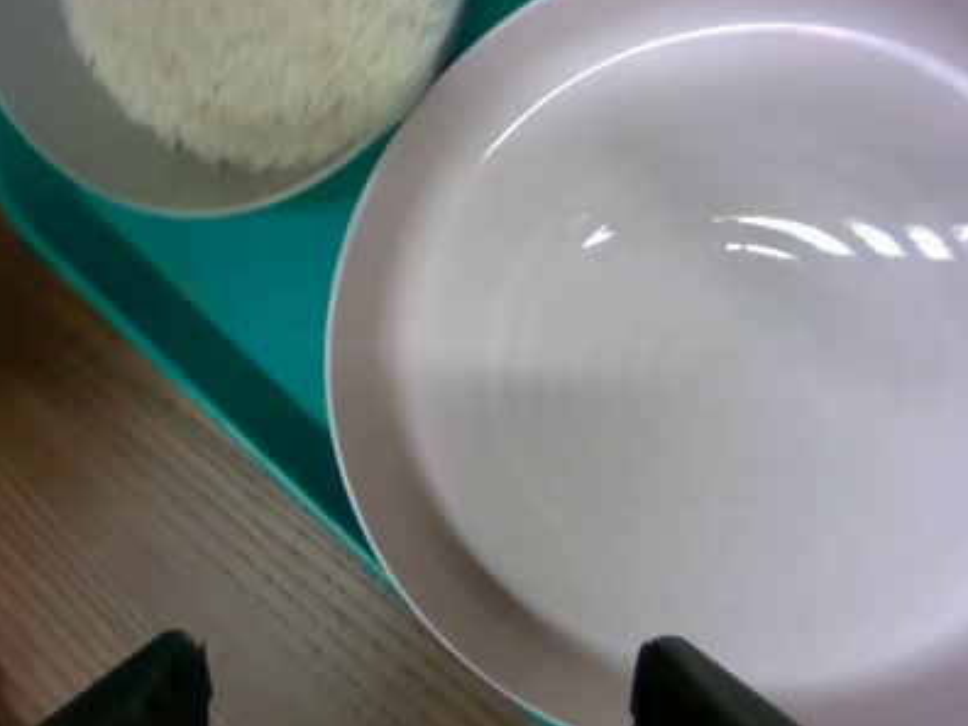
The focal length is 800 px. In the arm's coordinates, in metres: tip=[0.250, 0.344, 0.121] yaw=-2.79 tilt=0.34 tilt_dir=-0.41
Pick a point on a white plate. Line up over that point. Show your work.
White plate: pixel (771, 314)
Spot straight below the gripper: (531, 435)
Gap right in the picture ≈ 0.055 m
Gap up in the picture ≈ 0.034 m
Picture right, in the arm's axes = (cos(yaw), sin(yaw)) = (cos(-2.79), sin(-2.79)) = (-0.939, -0.344)
Picture up, in the arm's axes = (-sin(yaw), cos(yaw)) = (0.344, -0.939)
Move = gap right * picture right + gap up * picture up = 0.055 * (-0.939, -0.344) + 0.034 * (0.344, -0.939) = (-0.040, -0.051) m
Target = tip + move = (0.250, 0.344) + (-0.040, -0.051) = (0.210, 0.293) m
Length of the move = sqrt((-0.040)^2 + (-0.051)^2) = 0.065 m
Lined up before the move (within 0.02 m)? 0.065 >= 0.02, so no
